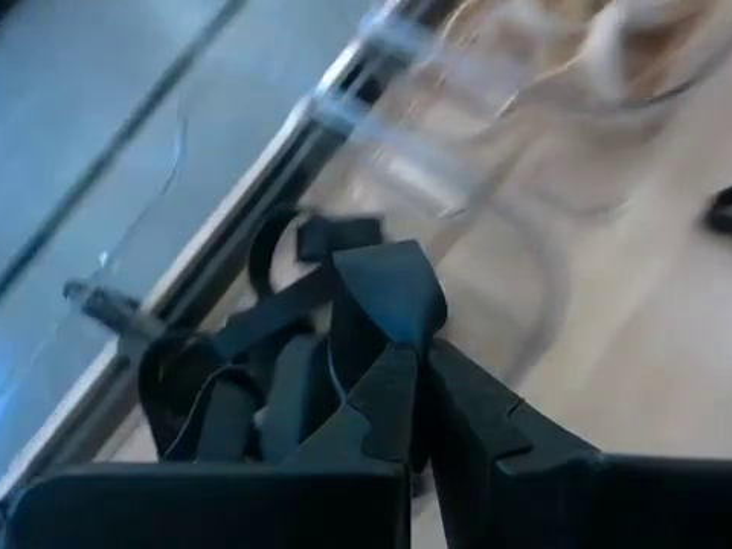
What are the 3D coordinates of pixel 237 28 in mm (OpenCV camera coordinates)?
(-434, -830, 1670)

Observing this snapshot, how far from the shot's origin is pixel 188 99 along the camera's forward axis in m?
1.635

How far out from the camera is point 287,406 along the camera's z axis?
193mm

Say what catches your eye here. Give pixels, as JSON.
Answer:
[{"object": "black band", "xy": [388, 298]}]

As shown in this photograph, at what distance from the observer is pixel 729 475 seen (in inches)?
1.36

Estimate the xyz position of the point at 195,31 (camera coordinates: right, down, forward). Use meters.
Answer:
(-0.592, -0.847, 1.727)

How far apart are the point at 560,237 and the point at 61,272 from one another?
67.51 inches

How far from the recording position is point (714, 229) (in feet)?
0.701

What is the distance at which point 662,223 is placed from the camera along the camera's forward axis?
22.8 cm

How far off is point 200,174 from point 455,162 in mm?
1390

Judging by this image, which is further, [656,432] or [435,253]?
[435,253]

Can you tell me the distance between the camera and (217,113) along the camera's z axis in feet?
5.176

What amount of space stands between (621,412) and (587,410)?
0.54 inches

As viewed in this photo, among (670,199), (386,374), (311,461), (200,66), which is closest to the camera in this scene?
(311,461)

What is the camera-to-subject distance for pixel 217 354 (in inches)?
9.21

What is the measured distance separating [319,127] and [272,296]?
115 millimetres

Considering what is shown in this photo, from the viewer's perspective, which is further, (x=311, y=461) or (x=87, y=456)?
(x=87, y=456)

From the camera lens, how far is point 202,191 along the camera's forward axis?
1501 millimetres
